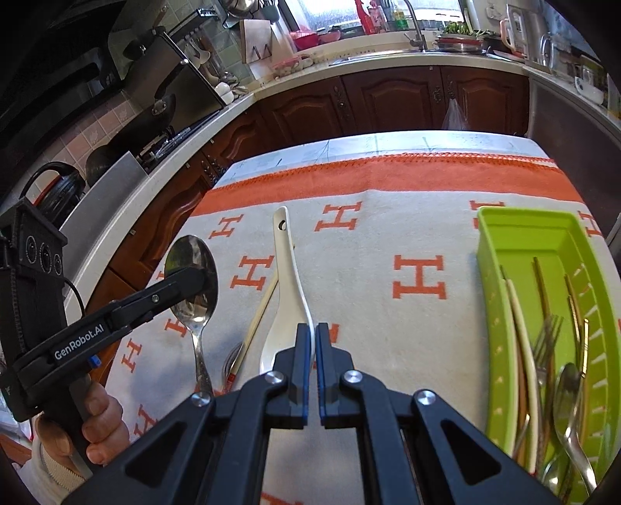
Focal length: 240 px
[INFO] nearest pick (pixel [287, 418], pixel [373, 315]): pixel [287, 418]
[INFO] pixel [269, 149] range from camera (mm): 878
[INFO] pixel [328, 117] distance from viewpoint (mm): 787
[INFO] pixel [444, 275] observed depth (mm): 180
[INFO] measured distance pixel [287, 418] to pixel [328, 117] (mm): 959
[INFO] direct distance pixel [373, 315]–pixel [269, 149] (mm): 897
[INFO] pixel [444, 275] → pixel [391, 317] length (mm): 61
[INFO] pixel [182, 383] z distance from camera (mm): 199
